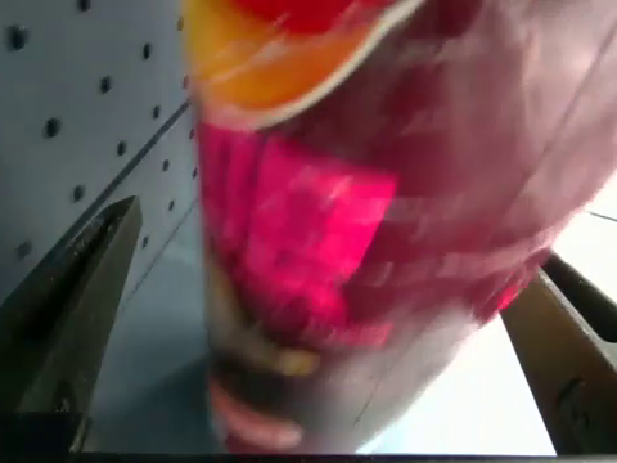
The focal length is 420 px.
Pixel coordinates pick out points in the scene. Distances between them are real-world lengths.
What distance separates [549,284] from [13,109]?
131 millimetres

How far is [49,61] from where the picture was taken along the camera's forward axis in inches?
4.23

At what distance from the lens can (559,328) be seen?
87 mm

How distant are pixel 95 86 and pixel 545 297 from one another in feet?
0.444

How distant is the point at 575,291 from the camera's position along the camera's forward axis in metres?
0.092

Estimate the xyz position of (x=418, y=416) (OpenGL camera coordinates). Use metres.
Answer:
(0.042, -0.072, -0.167)

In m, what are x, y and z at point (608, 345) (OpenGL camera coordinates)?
(0.053, -0.020, -0.079)

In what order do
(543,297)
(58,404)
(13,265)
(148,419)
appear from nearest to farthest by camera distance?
(58,404), (543,297), (13,265), (148,419)

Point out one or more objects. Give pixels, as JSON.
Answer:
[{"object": "chip can", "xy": [360, 220]}]

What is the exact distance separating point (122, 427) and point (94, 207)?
79mm

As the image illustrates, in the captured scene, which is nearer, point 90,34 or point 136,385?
point 90,34

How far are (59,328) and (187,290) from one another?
11.2 cm

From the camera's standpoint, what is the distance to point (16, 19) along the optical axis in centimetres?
9.4

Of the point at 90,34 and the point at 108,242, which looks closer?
the point at 108,242

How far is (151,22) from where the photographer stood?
149 mm

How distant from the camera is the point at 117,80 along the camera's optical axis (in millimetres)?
138

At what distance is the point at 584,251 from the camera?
0.832 feet

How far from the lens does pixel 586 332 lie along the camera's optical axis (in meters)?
0.082
